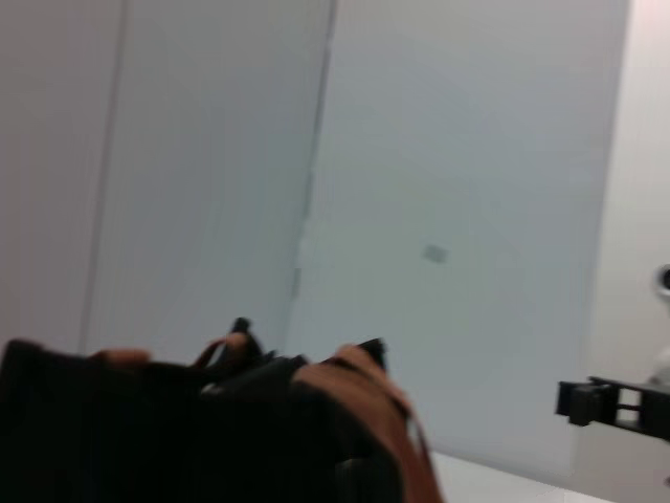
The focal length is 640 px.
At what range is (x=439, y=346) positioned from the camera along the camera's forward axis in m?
0.906

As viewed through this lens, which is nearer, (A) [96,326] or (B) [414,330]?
(A) [96,326]

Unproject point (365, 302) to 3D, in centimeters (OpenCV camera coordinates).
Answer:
(5.6, 7.1, 94.1)

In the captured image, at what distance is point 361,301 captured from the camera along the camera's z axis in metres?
0.944

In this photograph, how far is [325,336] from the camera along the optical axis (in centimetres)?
95.7

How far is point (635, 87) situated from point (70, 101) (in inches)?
54.94

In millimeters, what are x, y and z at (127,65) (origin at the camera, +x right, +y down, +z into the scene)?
(-195, -184, 625)

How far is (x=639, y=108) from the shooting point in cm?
154.7

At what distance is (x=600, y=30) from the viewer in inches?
34.15

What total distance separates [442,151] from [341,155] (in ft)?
0.490

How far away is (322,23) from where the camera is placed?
0.963 meters

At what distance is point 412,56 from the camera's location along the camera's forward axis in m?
0.937

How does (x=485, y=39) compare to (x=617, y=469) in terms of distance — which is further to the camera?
(x=617, y=469)

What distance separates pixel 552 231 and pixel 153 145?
53.3cm

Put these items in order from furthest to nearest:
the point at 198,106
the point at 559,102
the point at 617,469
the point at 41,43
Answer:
the point at 617,469 → the point at 559,102 → the point at 198,106 → the point at 41,43

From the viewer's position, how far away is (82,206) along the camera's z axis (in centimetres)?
60.0

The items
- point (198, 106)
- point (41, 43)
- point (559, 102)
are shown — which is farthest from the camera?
point (559, 102)

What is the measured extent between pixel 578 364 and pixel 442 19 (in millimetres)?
518

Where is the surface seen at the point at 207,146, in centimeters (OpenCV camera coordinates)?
(-14.3, -12.9, 75.8)

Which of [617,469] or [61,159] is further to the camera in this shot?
[617,469]

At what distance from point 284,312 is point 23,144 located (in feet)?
1.662

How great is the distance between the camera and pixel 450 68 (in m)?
0.920

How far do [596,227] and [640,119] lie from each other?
2.736ft
